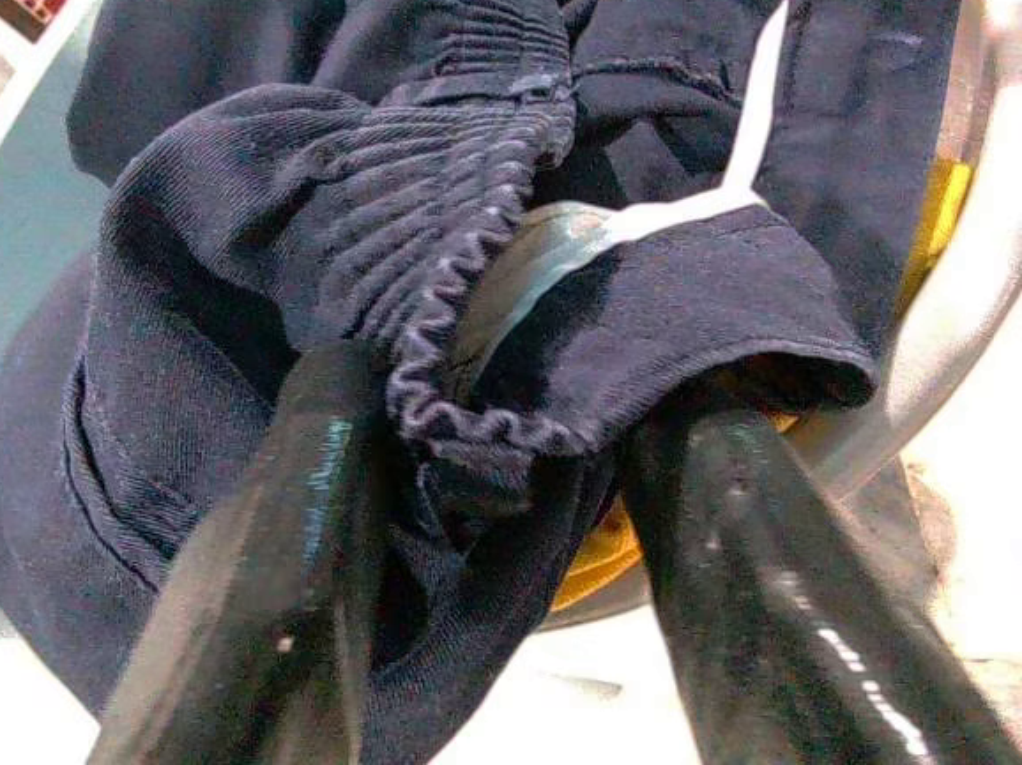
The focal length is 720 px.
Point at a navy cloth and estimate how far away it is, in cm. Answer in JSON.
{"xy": [327, 110], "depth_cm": 11.8}
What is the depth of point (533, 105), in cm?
14.1
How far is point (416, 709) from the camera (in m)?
0.093
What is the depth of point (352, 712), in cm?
6.8
